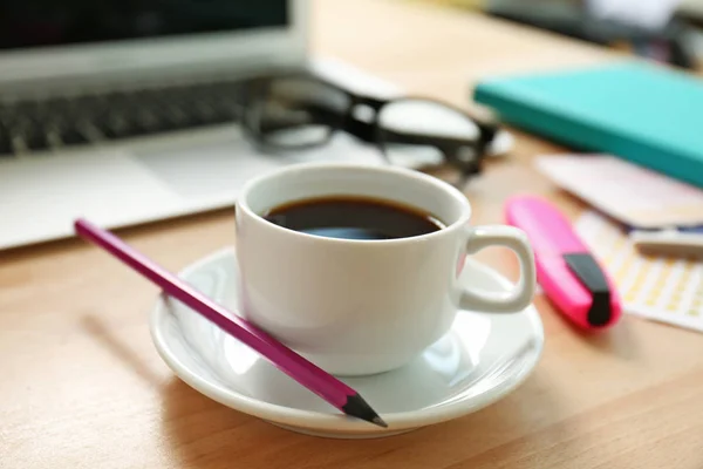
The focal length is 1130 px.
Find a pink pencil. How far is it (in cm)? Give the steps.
Position in the image: (236, 327)
Edges: (76, 222), (386, 426)
Apparent size = √((386 − 76)² + (426 − 222)²) = 371 px
Physical size ≈ 13.2 cm
Depth = focal length × physical size / apparent size = 1130 × 13.2 / 371 = 40.2 cm
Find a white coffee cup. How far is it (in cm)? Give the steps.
Position in the image: (364, 276)
Edges: (238, 262), (533, 278)
Apparent size = √((533 − 238)² + (278 − 262)²) = 295 px
Physical size ≈ 10.6 cm
Depth = focal length × physical size / apparent size = 1130 × 10.6 / 295 = 40.6 cm
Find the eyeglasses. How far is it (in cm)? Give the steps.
Position in the image: (364, 122)
Edges: (245, 103), (489, 143)
Apparent size = √((489 − 245)² + (143 − 103)²) = 247 px
Physical size ≈ 14.2 cm
Depth = focal length × physical size / apparent size = 1130 × 14.2 / 247 = 65.0 cm
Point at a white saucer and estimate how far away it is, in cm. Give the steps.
Position in the image: (389, 394)
Edges: (157, 348), (530, 369)
Apparent size = √((530 − 157)² + (369 − 348)²) = 374 px
Physical size ≈ 13.8 cm
Depth = focal length × physical size / apparent size = 1130 × 13.8 / 374 = 41.7 cm
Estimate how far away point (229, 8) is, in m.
0.731
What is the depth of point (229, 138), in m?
0.641
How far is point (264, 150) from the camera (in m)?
0.627
